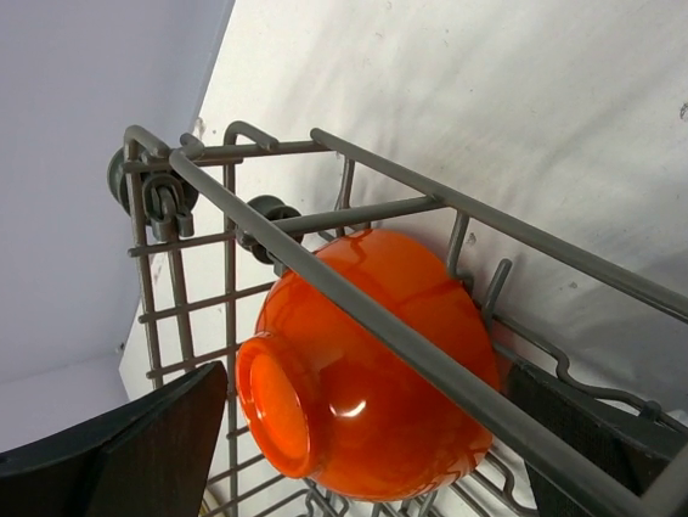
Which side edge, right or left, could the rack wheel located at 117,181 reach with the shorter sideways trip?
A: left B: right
A
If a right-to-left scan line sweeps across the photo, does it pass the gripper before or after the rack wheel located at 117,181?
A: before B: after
A
